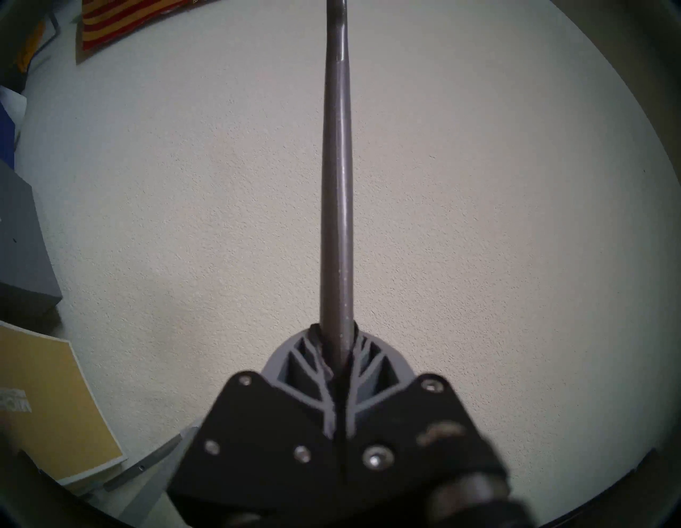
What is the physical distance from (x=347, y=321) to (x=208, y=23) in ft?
2.07

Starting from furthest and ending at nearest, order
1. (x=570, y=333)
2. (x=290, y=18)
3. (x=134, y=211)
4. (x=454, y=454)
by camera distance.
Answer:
(x=290, y=18), (x=570, y=333), (x=134, y=211), (x=454, y=454)

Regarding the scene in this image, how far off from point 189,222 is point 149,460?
0.940ft

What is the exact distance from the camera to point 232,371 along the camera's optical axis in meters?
0.30

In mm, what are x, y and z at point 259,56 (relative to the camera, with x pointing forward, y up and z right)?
(411, 358, -136)

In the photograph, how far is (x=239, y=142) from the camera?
0.36m

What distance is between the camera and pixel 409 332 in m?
0.35

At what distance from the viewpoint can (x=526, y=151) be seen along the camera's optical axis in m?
0.47

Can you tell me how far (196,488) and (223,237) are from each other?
12.63 inches

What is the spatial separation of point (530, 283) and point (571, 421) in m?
0.27

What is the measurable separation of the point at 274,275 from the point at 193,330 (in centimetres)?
11.8

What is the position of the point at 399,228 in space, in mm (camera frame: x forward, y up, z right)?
(382, 46, 93)

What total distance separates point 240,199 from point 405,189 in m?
0.24

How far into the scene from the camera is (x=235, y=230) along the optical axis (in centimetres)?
33.6

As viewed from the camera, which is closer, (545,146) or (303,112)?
(303,112)

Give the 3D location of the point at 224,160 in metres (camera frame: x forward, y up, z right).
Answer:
(0.355, 0.141, -0.160)

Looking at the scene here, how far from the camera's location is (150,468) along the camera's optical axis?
222 millimetres

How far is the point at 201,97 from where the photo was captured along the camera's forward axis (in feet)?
1.22

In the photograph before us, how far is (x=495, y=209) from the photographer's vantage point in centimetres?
41.9

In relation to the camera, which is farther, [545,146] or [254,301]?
[545,146]

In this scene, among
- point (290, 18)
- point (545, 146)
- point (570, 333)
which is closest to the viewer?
point (570, 333)

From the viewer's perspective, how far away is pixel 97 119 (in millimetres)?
331

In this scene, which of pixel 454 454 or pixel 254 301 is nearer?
pixel 454 454
